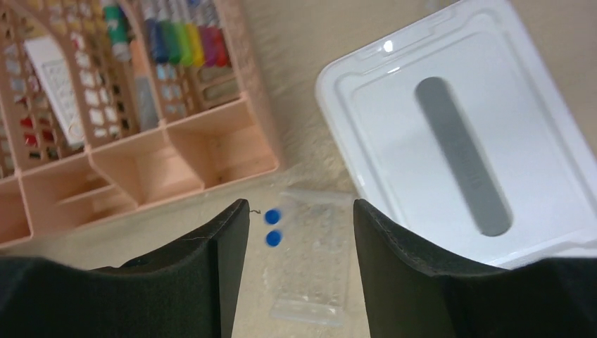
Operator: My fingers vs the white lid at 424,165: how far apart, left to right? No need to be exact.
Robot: Something like 12 cm right.
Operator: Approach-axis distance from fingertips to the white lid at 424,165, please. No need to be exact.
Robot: The white lid at 424,165: 12 cm.
